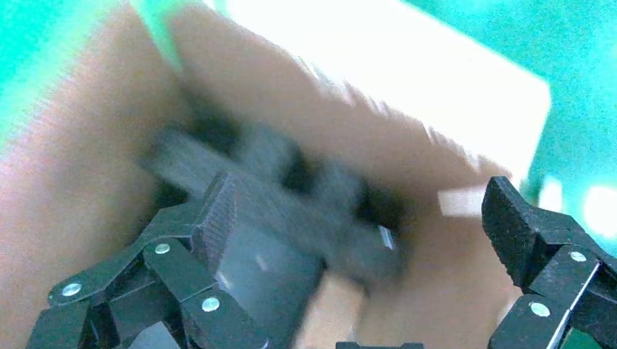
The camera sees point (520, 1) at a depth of 46.9 centimeters.
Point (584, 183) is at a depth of 47.0 centimeters.
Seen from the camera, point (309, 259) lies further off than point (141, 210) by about 6.2 centimeters.
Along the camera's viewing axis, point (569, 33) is 47.4 centimeters out.
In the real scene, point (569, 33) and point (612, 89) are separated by 9.2 centimeters, point to point.
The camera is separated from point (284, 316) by 43.9 centimeters.
